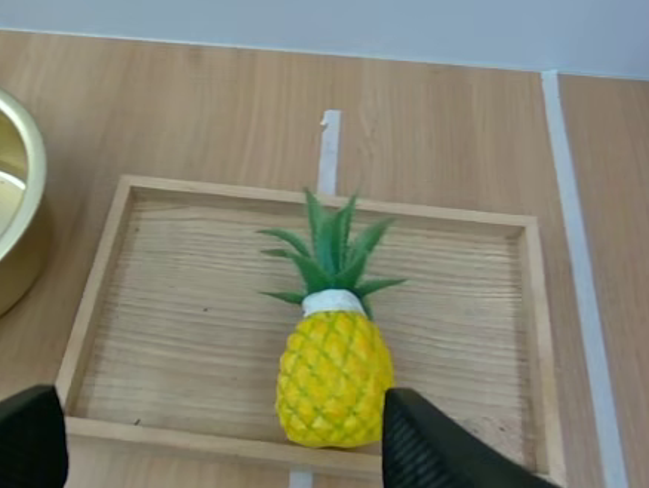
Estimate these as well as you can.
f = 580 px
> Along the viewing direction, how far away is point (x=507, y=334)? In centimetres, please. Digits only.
33.4
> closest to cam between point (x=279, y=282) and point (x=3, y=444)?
point (x=3, y=444)
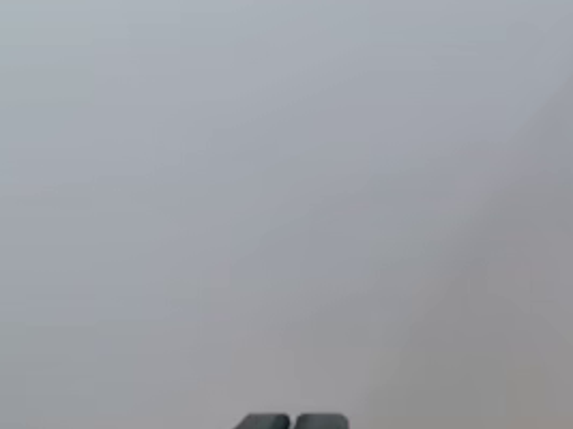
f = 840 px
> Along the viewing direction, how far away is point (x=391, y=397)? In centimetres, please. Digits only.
55.3
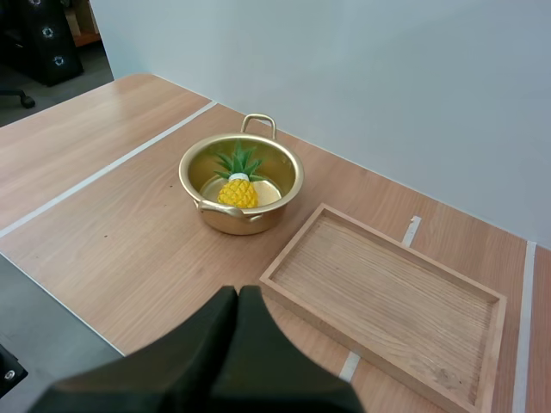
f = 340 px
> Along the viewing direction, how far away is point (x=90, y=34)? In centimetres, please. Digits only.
217.3
